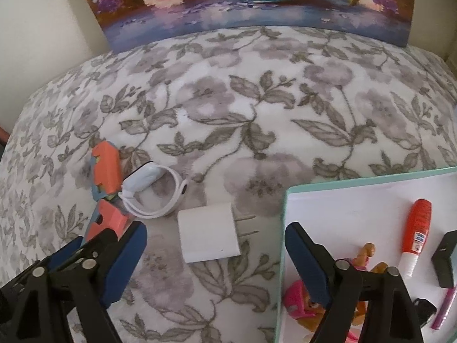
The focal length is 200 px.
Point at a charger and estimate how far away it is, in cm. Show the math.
Position in the image: (209, 236)
Opposite edges: (179, 237), (236, 228)
Span in pixels = √((236 − 179)² + (237 − 228)²) = 58 px
Actual span ≈ 4.2 cm
Distance = focal length × actual span / span in pixels = 200 × 4.2 / 58 = 14.5 cm
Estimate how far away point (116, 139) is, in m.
0.227
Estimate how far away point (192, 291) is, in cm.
14.5
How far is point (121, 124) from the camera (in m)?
0.235
